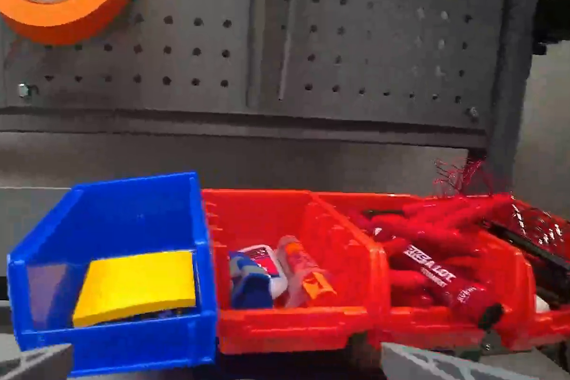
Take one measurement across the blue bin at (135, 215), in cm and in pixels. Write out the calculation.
Physical size ≈ 10.5 cm
Edges: (8, 289), (212, 266)
Size in pixels = √((212 - 8)² + (289 - 266)²) = 205 px
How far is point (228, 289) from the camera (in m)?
0.30
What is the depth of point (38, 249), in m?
0.26
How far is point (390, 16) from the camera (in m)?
0.40
